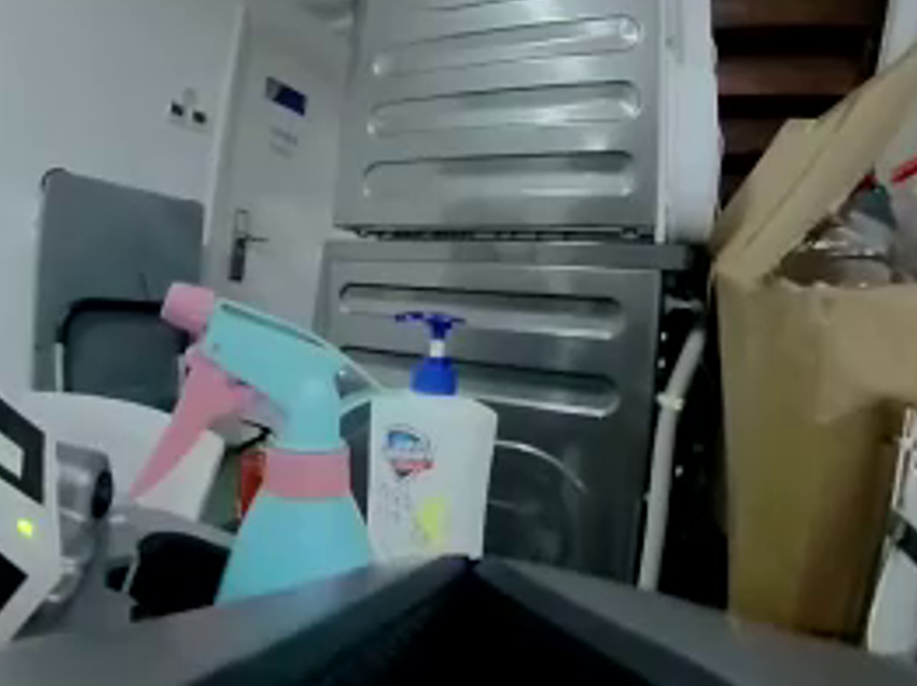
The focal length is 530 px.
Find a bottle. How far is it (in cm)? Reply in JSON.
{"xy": [432, 449], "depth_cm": 32.9}
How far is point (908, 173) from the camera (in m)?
0.566
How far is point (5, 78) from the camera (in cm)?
131.1
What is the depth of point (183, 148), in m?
1.964
